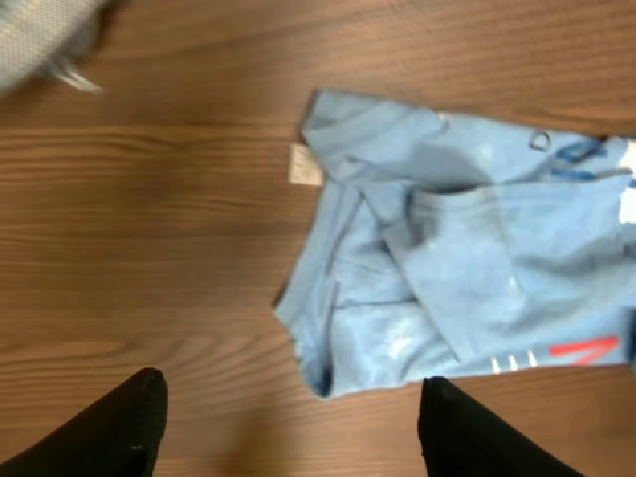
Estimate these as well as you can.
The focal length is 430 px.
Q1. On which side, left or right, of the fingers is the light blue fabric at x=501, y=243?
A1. Right.

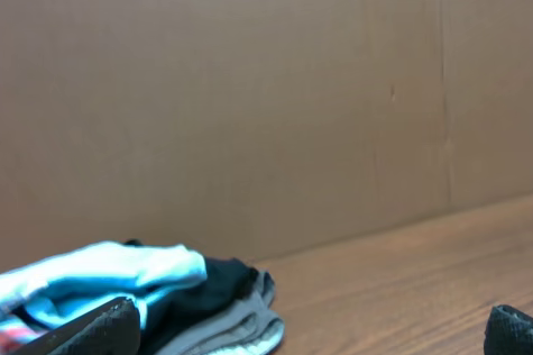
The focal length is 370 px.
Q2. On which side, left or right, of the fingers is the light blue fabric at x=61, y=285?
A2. Left.

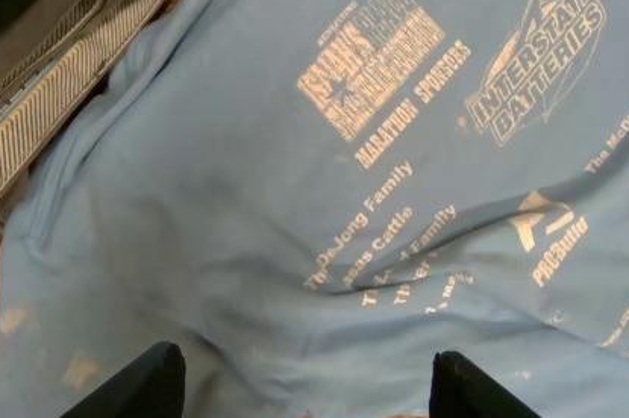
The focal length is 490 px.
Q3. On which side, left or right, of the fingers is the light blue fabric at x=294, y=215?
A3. Left.

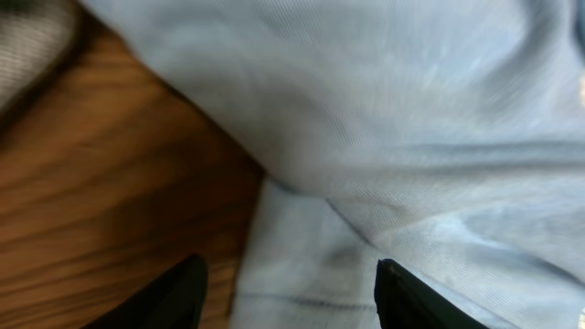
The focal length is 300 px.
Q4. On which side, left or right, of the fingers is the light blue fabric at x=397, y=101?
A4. Right.

